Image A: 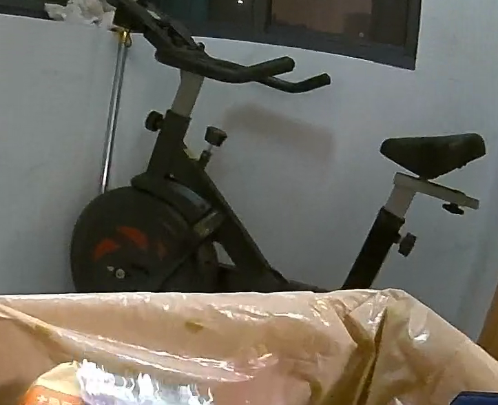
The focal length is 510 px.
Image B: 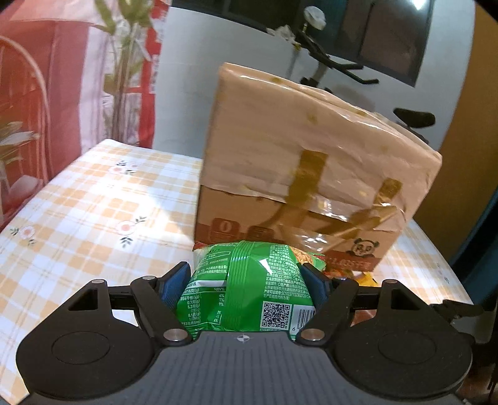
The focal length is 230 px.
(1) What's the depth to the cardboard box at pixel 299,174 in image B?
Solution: 0.24 metres
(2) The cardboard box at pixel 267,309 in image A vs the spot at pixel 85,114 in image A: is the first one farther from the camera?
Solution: no
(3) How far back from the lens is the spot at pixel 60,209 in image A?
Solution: 1.47 metres
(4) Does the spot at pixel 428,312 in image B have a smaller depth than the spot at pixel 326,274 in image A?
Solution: yes
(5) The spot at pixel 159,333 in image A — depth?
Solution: 0.28 metres
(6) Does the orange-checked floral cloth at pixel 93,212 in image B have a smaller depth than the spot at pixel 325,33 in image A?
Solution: yes
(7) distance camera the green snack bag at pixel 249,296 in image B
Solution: 0.10 metres
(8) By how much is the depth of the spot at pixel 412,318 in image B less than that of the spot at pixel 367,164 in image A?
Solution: 1.33 metres
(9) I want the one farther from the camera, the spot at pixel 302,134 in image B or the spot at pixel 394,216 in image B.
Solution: the spot at pixel 394,216 in image B
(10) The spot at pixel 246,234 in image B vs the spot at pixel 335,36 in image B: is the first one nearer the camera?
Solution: yes
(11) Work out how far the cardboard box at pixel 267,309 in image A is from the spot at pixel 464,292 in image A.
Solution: 1.12 metres
